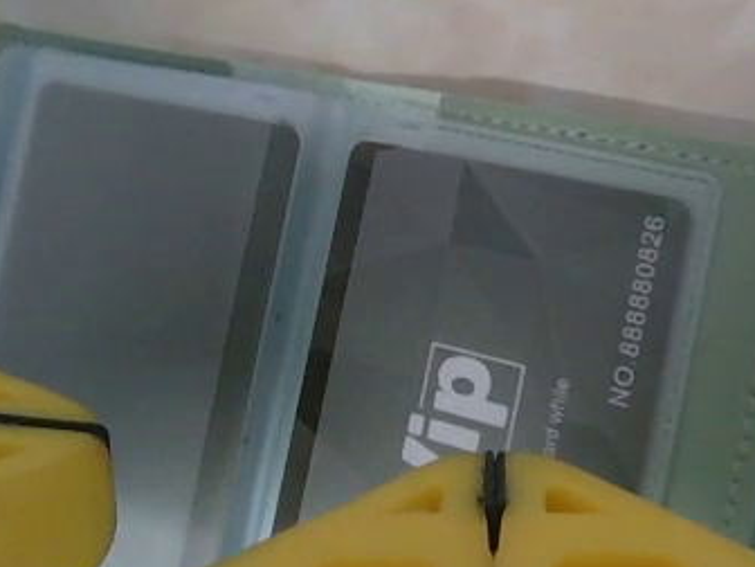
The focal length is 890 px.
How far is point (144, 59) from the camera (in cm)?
16.3
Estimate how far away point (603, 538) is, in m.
0.072
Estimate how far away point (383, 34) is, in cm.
15.2
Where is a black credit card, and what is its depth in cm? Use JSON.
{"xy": [499, 300], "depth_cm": 13.6}
